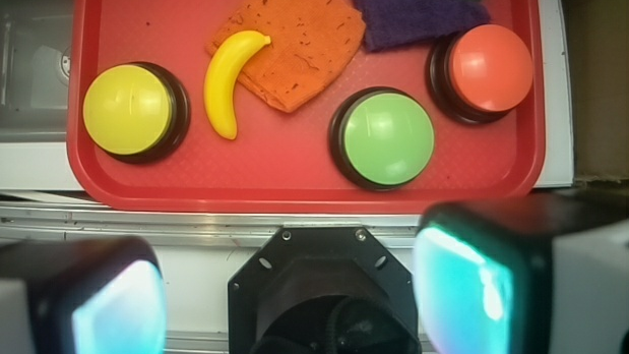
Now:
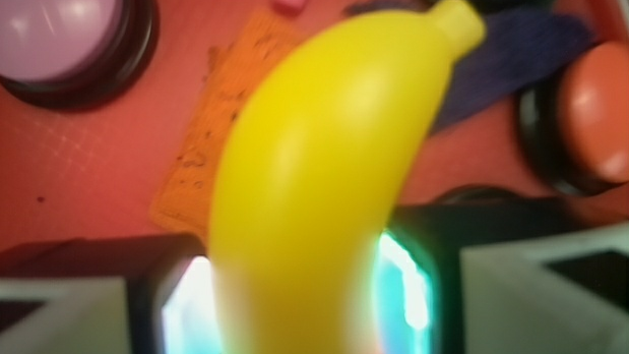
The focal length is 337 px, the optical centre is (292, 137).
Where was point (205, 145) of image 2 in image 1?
[245, 13]
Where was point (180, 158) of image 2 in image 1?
[230, 18]
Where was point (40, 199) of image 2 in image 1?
[147, 24]
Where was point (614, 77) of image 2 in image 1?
[489, 44]
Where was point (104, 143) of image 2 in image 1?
[191, 4]
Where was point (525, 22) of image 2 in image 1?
[442, 0]
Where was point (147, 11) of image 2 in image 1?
out of view
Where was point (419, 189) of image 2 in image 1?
[355, 82]
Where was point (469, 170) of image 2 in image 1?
[389, 82]
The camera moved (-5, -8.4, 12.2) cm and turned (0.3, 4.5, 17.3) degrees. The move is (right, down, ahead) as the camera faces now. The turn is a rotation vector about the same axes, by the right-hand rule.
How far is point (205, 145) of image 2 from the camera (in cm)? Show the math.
Match in image 1: (245, 13)
Lens distortion: small
Corrected for the turn = (245, 13) rotated by (-0.3, -4.5, -17.3) degrees = (183, 37)
Shift in y = 37 - 145 = -108 px
Pixels from centre = 37 - 137 = -100 px
Depth = (focal length * move down - pixels from centre * move ahead) / shift = (337 * (-8.4) - (-100) * 12.2) / (-108) = (-2830.8 - (-1220)) / (-108) = -1610.8 / (-108) = 14.9 cm
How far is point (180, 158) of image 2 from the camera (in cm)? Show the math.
Match in image 1: (230, 18)
Lens distortion: small
Corrected for the turn = (230, 18) rotated by (-0.3, -4.5, -17.3) degrees = (169, 46)
Shift in y = 46 - 158 = -112 px
Pixels from centre = 46 - 137 = -91 px
Depth = (focal length * move down - pixels from centre * move ahead) / shift = (337 * (-8.4) - (-91) * 12.2) / (-112) = (-2830.8 - (-1110.2)) / (-112) = -1720.6 / (-112) = 15.4 cm
